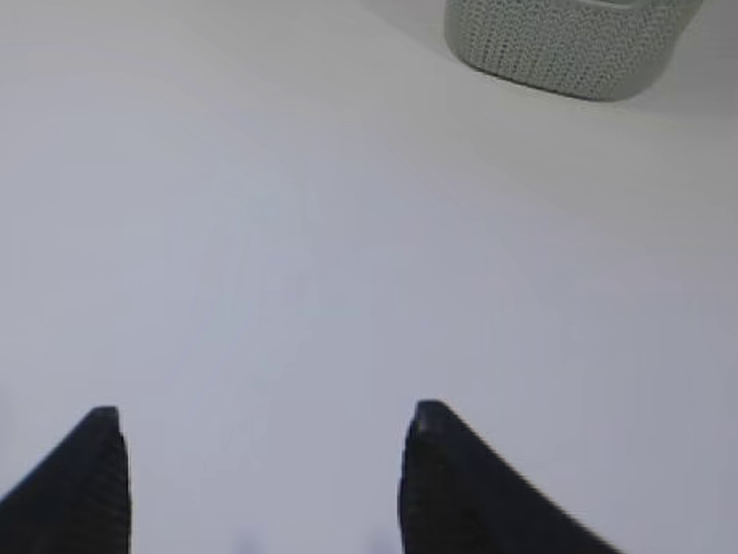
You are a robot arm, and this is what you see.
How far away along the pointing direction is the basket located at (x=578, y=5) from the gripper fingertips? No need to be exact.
15 in

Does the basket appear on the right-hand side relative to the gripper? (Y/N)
Y

